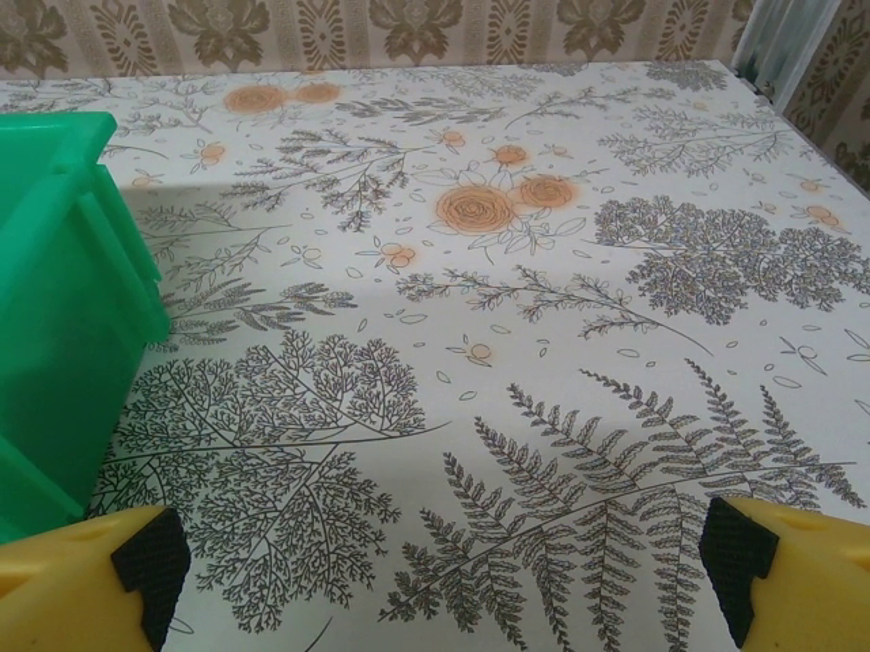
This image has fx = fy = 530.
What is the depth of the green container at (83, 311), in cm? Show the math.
Physical size: about 12.7 cm
Opposite edges: (84, 113), (84, 512)
Apparent size = 512 - 113 = 399 px
Depth = focal length * physical size / apparent size = 530 * 12.7 / 399 = 16.9 cm
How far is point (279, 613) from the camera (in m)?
0.148
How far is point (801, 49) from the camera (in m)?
0.401
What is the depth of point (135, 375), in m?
0.200
